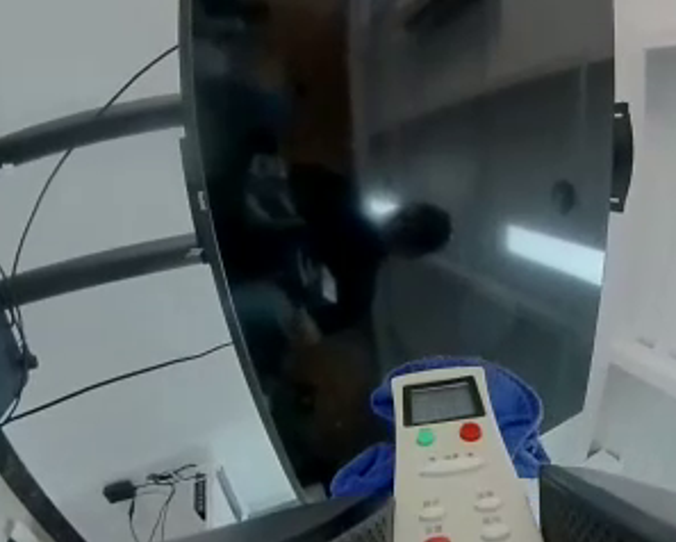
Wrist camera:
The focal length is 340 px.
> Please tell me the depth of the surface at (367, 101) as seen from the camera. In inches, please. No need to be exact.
17 in.
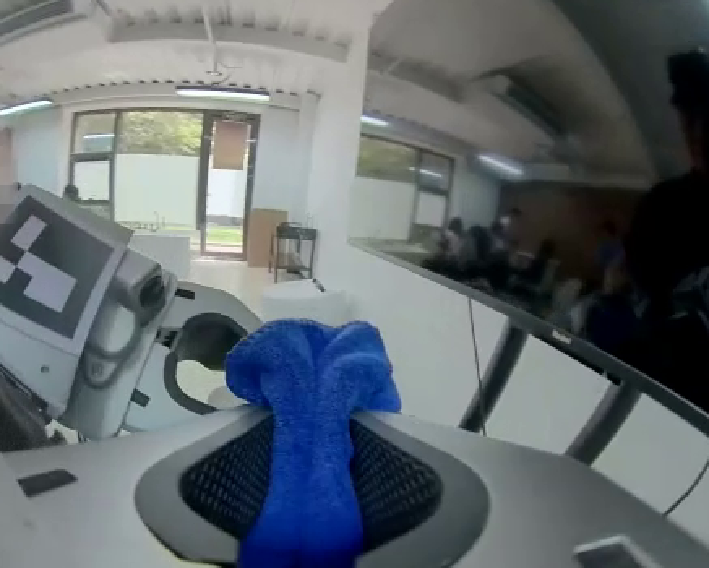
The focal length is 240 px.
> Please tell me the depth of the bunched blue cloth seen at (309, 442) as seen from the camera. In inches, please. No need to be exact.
3 in.
